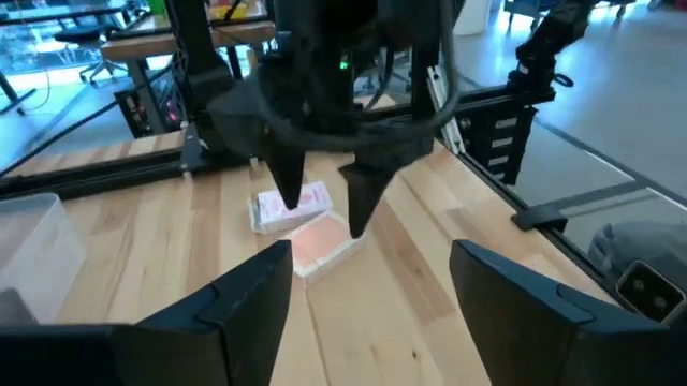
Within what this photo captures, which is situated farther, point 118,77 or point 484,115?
point 118,77

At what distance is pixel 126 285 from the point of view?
38.7 centimetres

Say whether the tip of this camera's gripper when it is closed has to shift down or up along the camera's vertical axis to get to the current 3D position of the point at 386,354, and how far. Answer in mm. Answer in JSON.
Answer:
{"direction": "down", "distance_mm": 117}

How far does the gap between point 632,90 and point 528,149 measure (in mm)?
1383

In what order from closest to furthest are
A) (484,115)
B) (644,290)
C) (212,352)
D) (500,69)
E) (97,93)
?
(212,352) → (644,290) → (484,115) → (500,69) → (97,93)

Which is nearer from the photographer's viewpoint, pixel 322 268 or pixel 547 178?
pixel 322 268

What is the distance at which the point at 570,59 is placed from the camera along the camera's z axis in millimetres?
3423

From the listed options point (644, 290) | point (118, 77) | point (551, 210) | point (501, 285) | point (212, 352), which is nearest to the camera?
point (212, 352)

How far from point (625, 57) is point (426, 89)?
394.1cm

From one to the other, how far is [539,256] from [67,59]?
5297 millimetres

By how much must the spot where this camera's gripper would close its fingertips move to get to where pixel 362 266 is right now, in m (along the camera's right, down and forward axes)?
(0.008, 0.058, 0.272)

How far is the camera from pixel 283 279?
0.301 feet

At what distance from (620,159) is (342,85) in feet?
7.78

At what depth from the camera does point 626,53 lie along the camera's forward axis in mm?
3452

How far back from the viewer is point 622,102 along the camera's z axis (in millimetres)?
2581

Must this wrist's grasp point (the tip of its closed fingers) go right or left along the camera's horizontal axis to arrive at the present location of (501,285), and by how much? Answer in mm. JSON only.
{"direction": "right", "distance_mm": 25}

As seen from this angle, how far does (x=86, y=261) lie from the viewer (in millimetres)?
425

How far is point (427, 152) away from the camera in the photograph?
242 mm

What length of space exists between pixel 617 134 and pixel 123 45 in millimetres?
2843

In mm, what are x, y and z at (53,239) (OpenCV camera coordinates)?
(-315, 47, 370)

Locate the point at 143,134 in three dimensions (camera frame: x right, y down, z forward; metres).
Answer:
(-1.324, -0.404, 2.258)

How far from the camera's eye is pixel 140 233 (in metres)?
0.46

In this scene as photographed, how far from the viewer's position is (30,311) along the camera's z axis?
11.46 inches

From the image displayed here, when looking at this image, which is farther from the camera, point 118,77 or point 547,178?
point 118,77

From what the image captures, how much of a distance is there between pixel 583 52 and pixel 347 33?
14.533 feet

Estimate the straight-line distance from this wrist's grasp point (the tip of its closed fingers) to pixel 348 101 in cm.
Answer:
16.7

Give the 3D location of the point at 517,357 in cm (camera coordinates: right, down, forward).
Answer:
(3.7, 3.4, 7.4)
